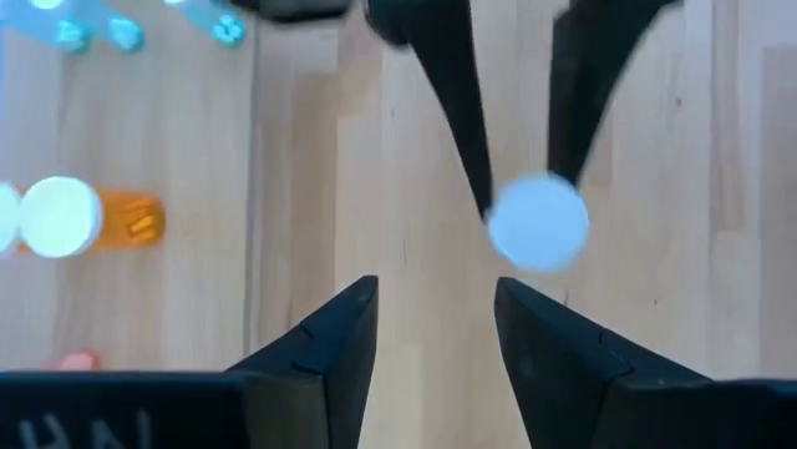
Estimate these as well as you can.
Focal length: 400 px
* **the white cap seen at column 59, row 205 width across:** 5 centimeters.
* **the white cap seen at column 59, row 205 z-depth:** 23 centimeters.
